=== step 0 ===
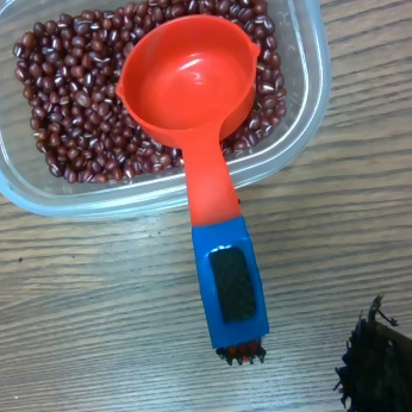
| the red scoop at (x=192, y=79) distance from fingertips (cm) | 14 |
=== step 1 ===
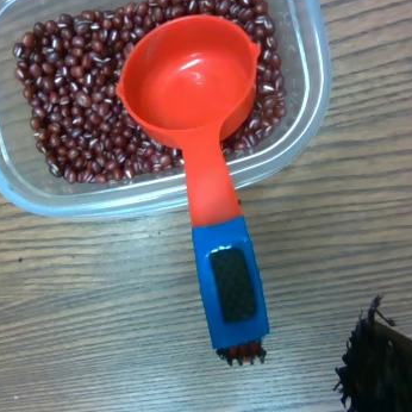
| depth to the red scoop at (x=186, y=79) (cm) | 20 |
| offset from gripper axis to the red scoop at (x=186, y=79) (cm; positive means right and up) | (+1, +4) |
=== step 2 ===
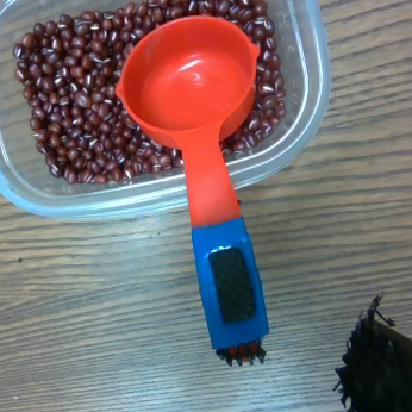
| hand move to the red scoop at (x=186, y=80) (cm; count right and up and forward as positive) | (+1, +4, +14) |
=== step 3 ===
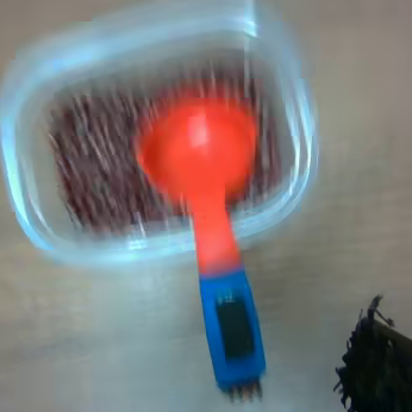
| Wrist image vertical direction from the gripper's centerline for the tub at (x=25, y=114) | up |
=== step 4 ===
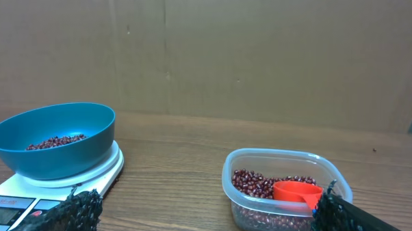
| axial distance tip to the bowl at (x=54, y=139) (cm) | 27 |
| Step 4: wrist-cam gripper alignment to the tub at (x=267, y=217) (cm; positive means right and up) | (+7, -14) |
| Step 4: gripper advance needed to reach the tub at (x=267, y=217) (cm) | 12 |
